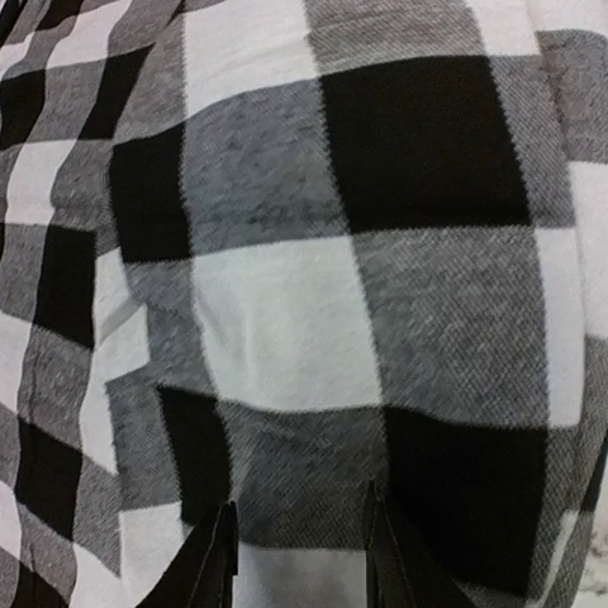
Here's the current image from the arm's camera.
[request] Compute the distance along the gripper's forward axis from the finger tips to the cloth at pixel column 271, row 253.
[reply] Around 3.1 cm to go.
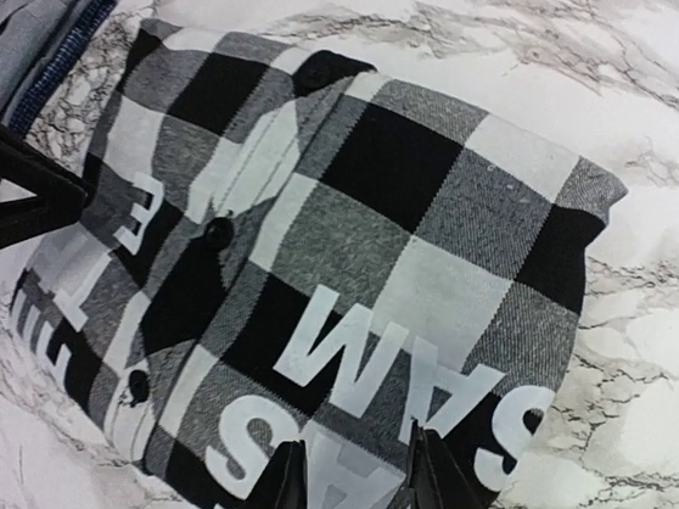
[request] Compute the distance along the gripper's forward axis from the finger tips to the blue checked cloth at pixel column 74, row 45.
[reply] Around 24.9 cm to go.
